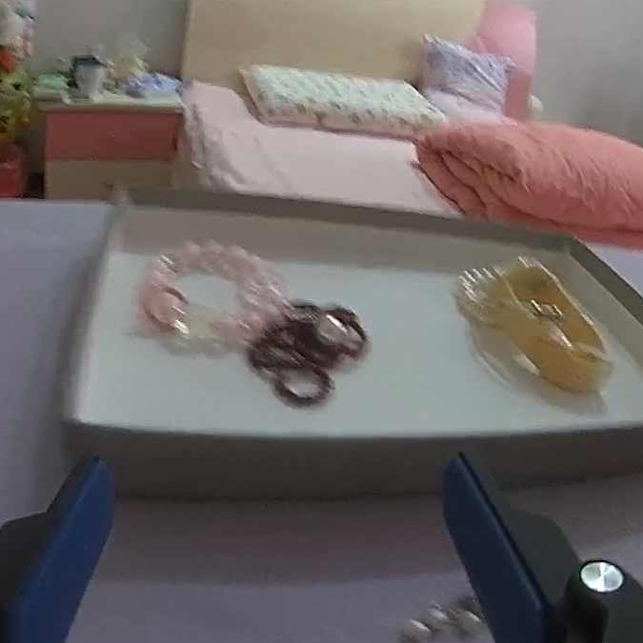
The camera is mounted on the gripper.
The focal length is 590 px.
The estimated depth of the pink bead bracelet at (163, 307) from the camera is 278 millimetres.
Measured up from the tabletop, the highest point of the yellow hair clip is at 35 millimetres.
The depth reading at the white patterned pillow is 1855 millimetres.
